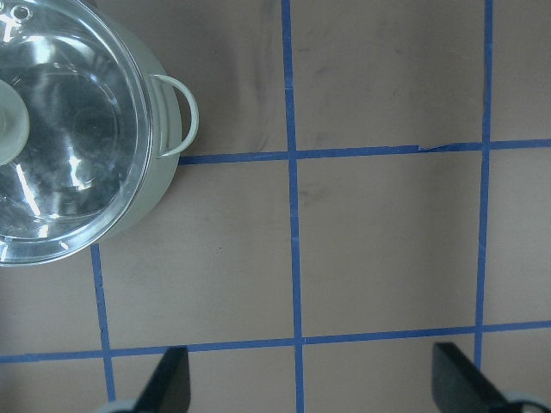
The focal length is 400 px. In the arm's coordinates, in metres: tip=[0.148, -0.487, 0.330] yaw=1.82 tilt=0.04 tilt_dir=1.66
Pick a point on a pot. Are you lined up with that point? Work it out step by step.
Pot: pixel (92, 144)
Where the gripper would land: (278, 227)
Gap right in the picture ~ -0.198 m
Gap up in the picture ~ 0.102 m
Picture right, in the arm's axes = (cos(yaw), sin(yaw)) = (cos(1.82), sin(1.82)) = (-0.247, 0.969)
Picture up, in the arm's axes = (-sin(yaw), cos(yaw)) = (-0.969, -0.247)
Move = gap right * picture right + gap up * picture up = -0.198 * (-0.247, 0.969) + 0.102 * (-0.969, -0.247) = (-0.050, -0.217) m
Goal = tip + move = (0.148, -0.487) + (-0.050, -0.217) = (0.098, -0.704) m
Distance to move = sqrt((-0.050)**2 + (-0.217)**2) = 0.223 m
Lined up (within 0.02 m)? 0.223 >= 0.02, so no
